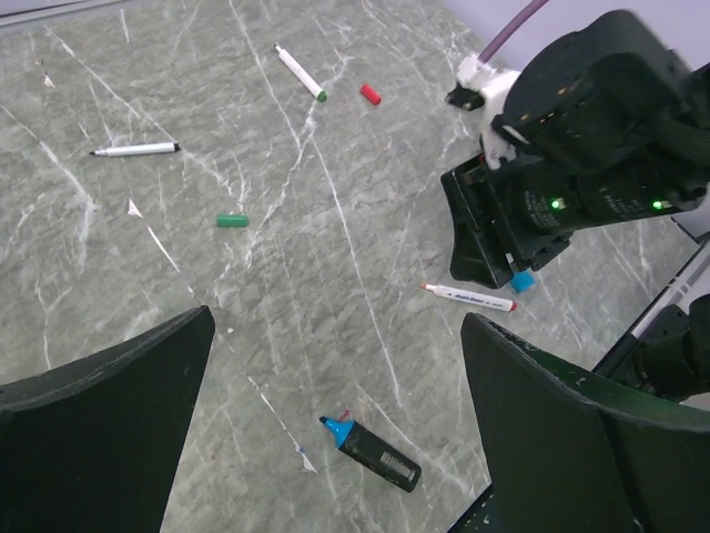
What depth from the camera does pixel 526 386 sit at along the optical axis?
94 millimetres

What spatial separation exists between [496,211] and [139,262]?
1.069 feet

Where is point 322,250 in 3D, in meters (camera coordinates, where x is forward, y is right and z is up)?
(0.463, -0.033, 0.020)

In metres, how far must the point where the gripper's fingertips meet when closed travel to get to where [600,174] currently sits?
0.200

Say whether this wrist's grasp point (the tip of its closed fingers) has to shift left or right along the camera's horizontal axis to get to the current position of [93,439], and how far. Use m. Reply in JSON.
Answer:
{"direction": "left", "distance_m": 0.045}

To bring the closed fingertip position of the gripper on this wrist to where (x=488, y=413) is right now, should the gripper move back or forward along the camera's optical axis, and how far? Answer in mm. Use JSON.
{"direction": "back", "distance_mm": 29}

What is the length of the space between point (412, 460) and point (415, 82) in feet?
1.636

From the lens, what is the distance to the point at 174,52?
21.36 inches

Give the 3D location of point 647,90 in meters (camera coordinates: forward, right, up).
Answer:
(0.203, 0.139, 0.084)

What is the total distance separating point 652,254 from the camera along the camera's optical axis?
576 mm

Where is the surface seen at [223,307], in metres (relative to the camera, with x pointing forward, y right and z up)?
(0.412, -0.123, -0.036)

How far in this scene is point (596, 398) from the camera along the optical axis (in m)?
0.079

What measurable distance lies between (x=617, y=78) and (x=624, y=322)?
1.314 ft

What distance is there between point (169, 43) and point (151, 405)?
576 mm

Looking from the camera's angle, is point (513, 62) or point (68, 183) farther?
point (513, 62)

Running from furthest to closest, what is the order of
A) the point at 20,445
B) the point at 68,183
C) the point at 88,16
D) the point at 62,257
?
the point at 88,16 → the point at 68,183 → the point at 62,257 → the point at 20,445

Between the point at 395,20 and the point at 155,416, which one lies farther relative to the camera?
the point at 395,20

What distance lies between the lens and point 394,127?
571 mm

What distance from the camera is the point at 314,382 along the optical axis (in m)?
0.400

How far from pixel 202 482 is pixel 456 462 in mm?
222

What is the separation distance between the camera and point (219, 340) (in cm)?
39.7

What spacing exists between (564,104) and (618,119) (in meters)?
0.030

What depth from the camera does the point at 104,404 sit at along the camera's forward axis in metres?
0.087

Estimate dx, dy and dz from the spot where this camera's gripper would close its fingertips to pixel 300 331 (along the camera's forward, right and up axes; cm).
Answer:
(26.9, -4.5, -4.2)

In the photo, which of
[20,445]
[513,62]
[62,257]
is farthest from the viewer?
[513,62]

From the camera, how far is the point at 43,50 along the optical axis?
49.8cm

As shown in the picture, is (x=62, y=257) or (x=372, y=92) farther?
(x=372, y=92)
